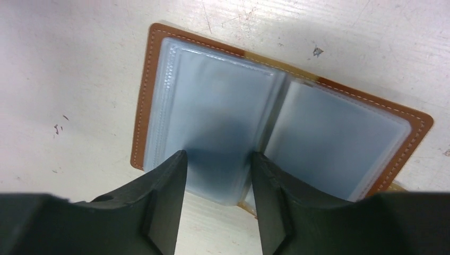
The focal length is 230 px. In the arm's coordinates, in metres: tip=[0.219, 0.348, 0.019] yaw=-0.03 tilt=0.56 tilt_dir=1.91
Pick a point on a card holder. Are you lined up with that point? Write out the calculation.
Card holder: at (235, 103)
Where the gripper would land: (218, 155)
Error right in the image: about 0.011 m
Error up in the image: about 0.036 m
Image right, in the arm's axes = (cos(yaw), sin(yaw)) = (cos(-0.03), sin(-0.03)) = (1.000, -0.030)
Image up, in the arm's axes = (-sin(yaw), cos(yaw)) = (0.030, 1.000)
Move = error right * image right + error up * image up = 0.011 * (1.000, -0.030) + 0.036 * (0.030, 1.000) = (0.012, 0.036) m
Target = tip + move = (0.219, 0.348) + (0.012, 0.036) = (0.231, 0.384) m
Length of the move = sqrt(0.012^2 + 0.036^2) = 0.038 m
Lined up (within 0.02 m)? 0.038 >= 0.02, so no
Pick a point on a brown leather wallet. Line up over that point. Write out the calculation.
Brown leather wallet: at (419, 119)
Where the gripper would land: (218, 155)
Error right in the image: about 0.112 m
Error up in the image: about 0.029 m
Image right, in the arm's axes = (cos(yaw), sin(yaw)) = (cos(-0.03), sin(-0.03)) = (1.000, -0.030)
Image up, in the arm's axes = (-sin(yaw), cos(yaw)) = (0.030, 1.000)
Move = error right * image right + error up * image up = 0.112 * (1.000, -0.030) + 0.029 * (0.030, 1.000) = (0.113, 0.026) m
Target = tip + move = (0.219, 0.348) + (0.113, 0.026) = (0.332, 0.374) m
Length of the move = sqrt(0.113^2 + 0.026^2) = 0.116 m
Lined up before moving (within 0.02 m)? 0.116 >= 0.02, so no
